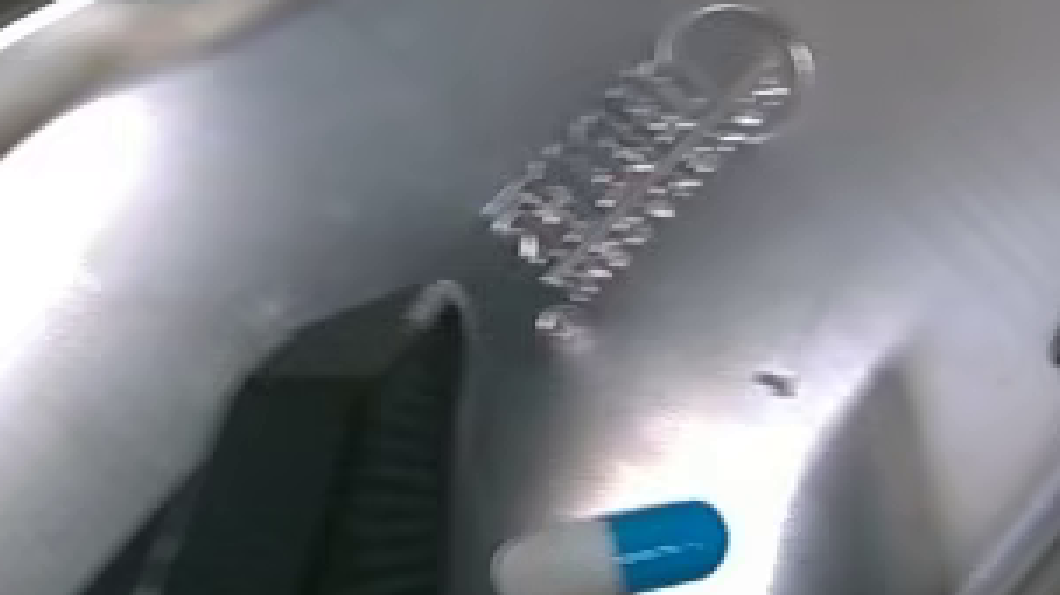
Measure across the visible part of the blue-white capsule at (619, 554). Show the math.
True size: about 2.2 cm
Endpoints: (491, 582), (727, 531)
Size in pixels = sqrt((727 - 491)^2 + (582 - 531)^2) = 241 px
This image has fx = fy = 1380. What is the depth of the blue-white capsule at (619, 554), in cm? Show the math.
Distance = focal length * true size / size in pixels = 1380 * 2.2 / 241 = 12.6 cm
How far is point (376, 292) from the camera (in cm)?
12.9
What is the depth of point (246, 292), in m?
0.128
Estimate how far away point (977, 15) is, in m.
0.147
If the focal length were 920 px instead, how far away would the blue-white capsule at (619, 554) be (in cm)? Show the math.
Distance = focal length * true size / size in pixels = 920 * 2.2 / 241 = 8.4 cm
